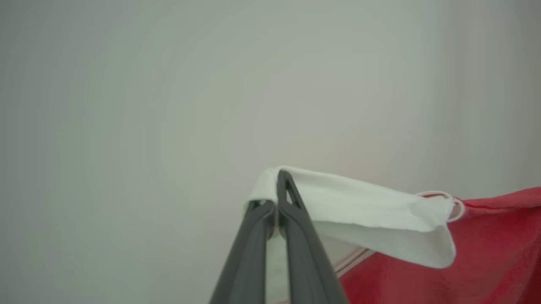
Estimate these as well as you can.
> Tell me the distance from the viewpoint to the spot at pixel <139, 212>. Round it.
approximately 29 centimetres
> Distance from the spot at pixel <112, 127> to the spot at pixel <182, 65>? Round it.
approximately 13 centimetres
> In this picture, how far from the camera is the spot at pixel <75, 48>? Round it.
approximately 25 centimetres
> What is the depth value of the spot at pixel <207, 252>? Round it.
approximately 35 centimetres
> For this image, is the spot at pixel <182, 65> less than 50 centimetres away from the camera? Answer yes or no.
yes
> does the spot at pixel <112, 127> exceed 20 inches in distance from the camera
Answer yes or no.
no
